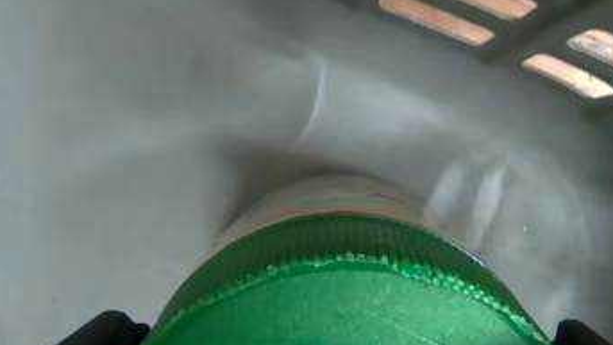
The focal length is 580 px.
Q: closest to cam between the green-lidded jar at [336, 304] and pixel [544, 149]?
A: green-lidded jar at [336, 304]
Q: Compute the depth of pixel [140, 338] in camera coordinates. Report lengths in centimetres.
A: 9.1
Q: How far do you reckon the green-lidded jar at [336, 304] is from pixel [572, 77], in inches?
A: 3.3
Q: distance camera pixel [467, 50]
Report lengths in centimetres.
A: 13.4
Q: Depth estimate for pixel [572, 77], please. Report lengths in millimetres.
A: 124
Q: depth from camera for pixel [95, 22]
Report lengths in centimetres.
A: 15.3
